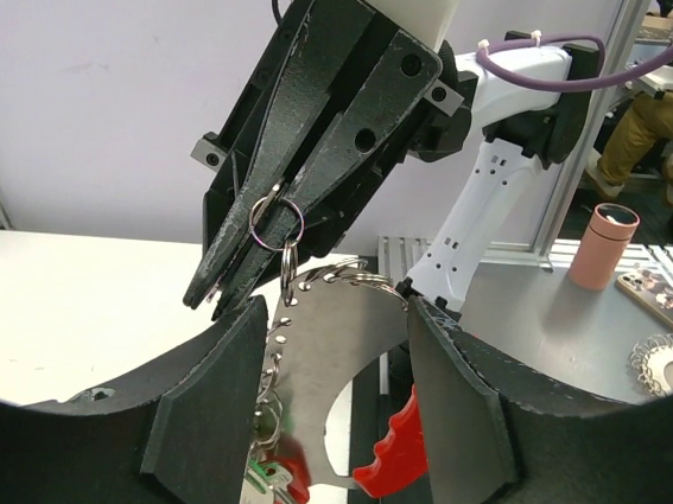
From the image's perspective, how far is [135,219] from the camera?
87.2cm

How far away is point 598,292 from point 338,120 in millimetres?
750

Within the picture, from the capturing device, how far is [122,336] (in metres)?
0.655

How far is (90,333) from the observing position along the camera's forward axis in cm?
65.5

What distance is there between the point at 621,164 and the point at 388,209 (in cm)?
163.5

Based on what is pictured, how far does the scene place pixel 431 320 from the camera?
11.9 cm

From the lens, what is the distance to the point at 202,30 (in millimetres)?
669

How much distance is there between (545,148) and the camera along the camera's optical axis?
49.0cm

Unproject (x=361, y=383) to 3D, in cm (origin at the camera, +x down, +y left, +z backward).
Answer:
(17.5, -3.3, -61.9)

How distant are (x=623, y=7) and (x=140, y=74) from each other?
0.685 meters

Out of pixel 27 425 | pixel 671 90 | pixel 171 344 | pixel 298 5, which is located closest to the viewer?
pixel 27 425

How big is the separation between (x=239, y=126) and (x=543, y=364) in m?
0.574

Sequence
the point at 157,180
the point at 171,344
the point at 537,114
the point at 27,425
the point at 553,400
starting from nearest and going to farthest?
the point at 27,425 → the point at 553,400 → the point at 537,114 → the point at 171,344 → the point at 157,180

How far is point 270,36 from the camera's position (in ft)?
2.197

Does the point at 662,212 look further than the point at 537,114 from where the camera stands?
Yes

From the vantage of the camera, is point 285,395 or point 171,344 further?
point 171,344

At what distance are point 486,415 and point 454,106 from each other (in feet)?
0.502

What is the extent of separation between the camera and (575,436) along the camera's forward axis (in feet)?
0.149

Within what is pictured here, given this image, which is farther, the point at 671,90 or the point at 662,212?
the point at 662,212

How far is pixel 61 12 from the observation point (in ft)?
2.188

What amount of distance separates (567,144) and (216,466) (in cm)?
50.4

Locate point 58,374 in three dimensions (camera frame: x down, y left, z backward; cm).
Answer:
(15.8, 36.0, -60.0)

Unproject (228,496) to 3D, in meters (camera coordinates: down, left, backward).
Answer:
(0.054, 0.024, -0.102)
